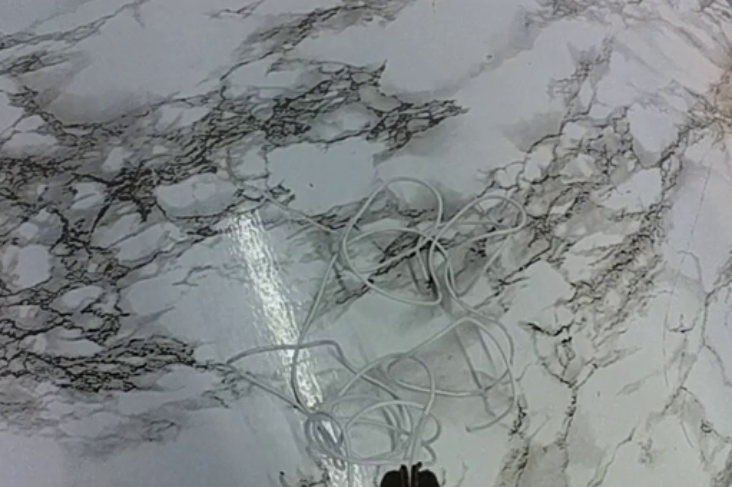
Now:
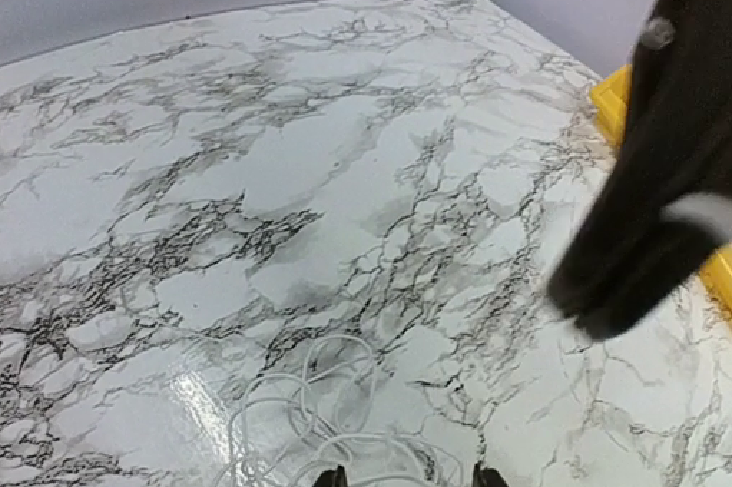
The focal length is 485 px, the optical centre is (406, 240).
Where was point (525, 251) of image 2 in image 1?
[657, 207]
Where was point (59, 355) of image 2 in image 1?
[142, 217]
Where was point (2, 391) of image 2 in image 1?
[69, 249]
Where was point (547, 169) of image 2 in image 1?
[692, 124]
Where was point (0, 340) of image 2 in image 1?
[75, 188]
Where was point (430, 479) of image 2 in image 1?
[516, 431]
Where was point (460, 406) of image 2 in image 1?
[563, 360]
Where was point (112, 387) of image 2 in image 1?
[199, 264]
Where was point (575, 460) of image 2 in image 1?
[647, 443]
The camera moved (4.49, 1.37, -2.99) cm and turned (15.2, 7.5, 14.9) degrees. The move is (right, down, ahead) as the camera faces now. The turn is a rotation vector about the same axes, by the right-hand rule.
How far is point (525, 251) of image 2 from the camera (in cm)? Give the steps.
In image 1: (657, 207)
Lens distortion: too large to triangulate
Depth by eye ≈ 36.6 cm
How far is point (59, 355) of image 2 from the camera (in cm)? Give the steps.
In image 1: (142, 217)
Lens distortion: too large to triangulate
Depth by eye ≈ 21.1 cm
